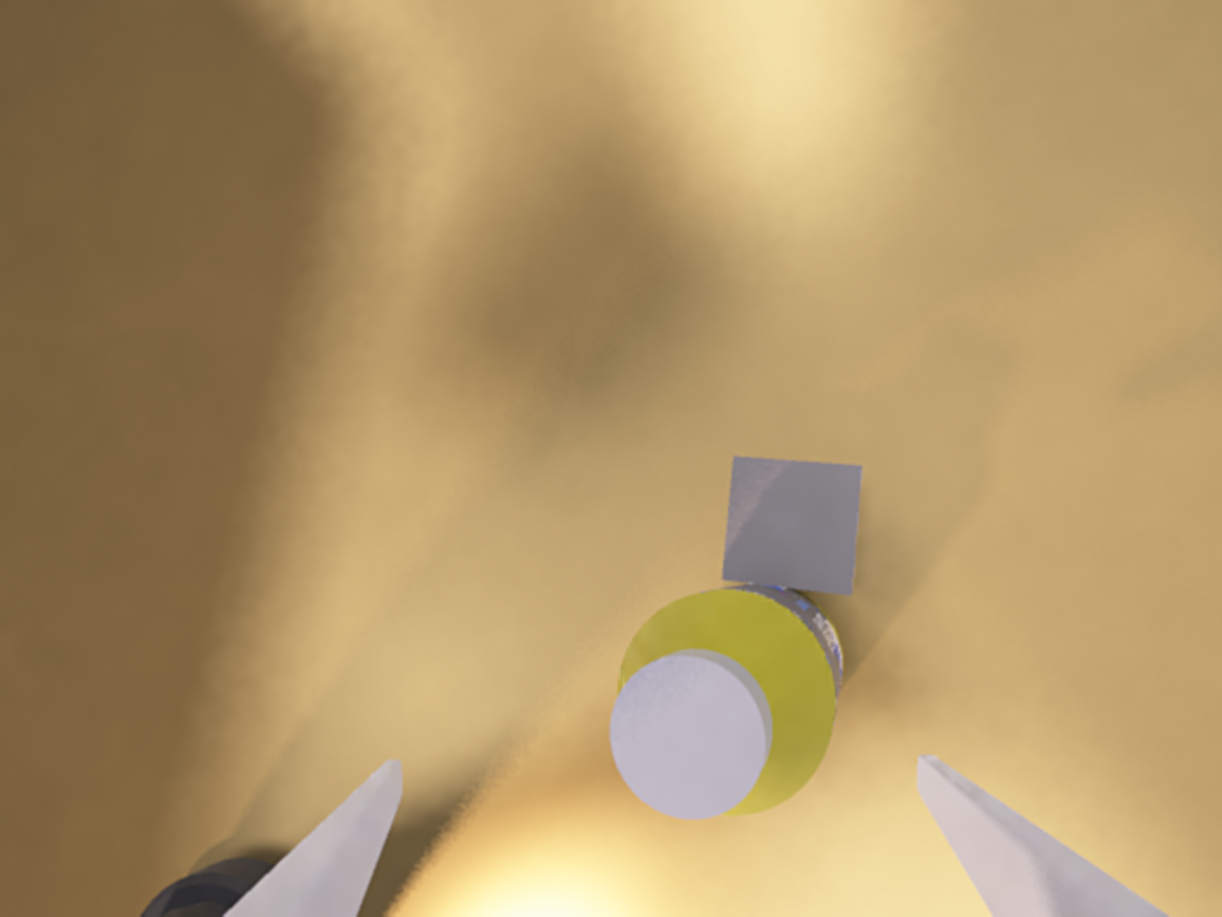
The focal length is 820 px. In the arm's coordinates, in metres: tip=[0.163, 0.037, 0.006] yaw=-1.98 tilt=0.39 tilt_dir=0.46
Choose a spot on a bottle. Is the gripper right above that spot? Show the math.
Bottle: pixel (715, 707)
Spot straight below the gripper: (668, 766)
Gap right in the picture ≈ 0.009 m
Gap up in the picture ≈ 0.012 m
Picture right, in the arm's axes = (cos(yaw), sin(yaw)) = (cos(-1.98), sin(-1.98)) = (-0.398, -0.917)
Picture up, in the arm's axes = (-sin(yaw), cos(yaw)) = (0.917, -0.398)
Move = gap right × picture right + gap up × picture up = 0.009 × (-0.398, -0.917) + 0.012 × (0.917, -0.398) = (0.007, -0.013) m
Target = tip + move = (0.163, 0.037) + (0.007, -0.013) = (0.170, 0.024) m
Distance to move = √(0.007² + (-0.013)²) = 0.015 m
Lined up (within 0.02 m)? 0.015 < 0.02, so yes
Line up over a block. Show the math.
Block: pixel (793, 523)
Spot straight below the gripper: (668, 766)
Gap right in the picture ≈ 0.018 m
Gap up in the picture ≈ 0.050 m
Picture right, in the arm's axes = (cos(yaw), sin(yaw)) = (cos(-1.98), sin(-1.98)) = (-0.398, -0.917)
Picture up, in the arm's axes = (-sin(yaw), cos(yaw)) = (0.917, -0.398)
Move = gap right × picture right + gap up × picture up = 0.018 × (-0.398, -0.917) + 0.050 × (0.917, -0.398) = (0.039, -0.036) m
Target = tip + move = (0.163, 0.037) + (0.039, -0.036) = (0.202, 0.001) m
Distance to move = √(0.039² + (-0.036)²) = 0.053 m
Already lined up (within 0.02 m)? 0.053 ≥ 0.02, so no
